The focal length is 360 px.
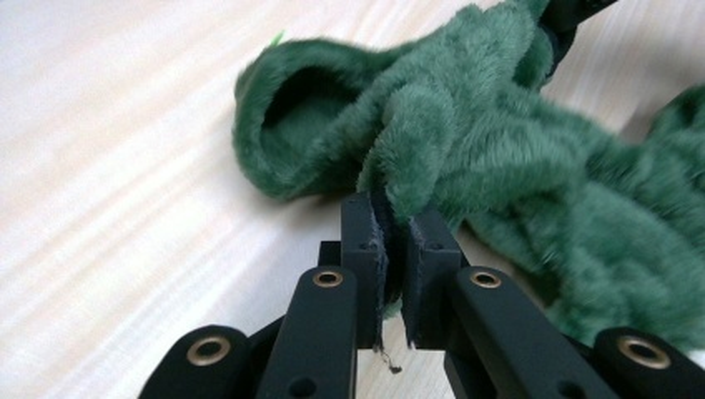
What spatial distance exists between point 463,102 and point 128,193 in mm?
167

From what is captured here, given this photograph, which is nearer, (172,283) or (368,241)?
(368,241)

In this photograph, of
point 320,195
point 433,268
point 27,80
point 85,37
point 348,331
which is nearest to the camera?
point 348,331

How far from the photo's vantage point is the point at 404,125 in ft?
0.32

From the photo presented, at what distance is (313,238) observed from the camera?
17.2 cm

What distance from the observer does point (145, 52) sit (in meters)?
0.24

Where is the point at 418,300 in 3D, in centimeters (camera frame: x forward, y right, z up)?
(8.1, 1.5, -2.2)

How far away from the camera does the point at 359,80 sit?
0.18 metres

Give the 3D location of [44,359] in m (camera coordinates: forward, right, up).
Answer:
(0.142, -0.122, -0.064)

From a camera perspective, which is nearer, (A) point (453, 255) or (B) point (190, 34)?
(A) point (453, 255)

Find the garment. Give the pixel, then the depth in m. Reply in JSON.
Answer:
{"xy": [499, 142], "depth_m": 0.132}

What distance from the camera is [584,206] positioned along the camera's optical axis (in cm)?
14.3

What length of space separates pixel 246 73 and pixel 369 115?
82 mm

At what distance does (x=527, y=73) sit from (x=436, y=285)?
13.8 cm

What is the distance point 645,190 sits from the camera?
150 mm

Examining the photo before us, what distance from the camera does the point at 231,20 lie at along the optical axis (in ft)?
0.87

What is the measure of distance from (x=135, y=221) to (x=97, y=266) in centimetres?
2.5

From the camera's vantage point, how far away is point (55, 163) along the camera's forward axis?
0.19 metres
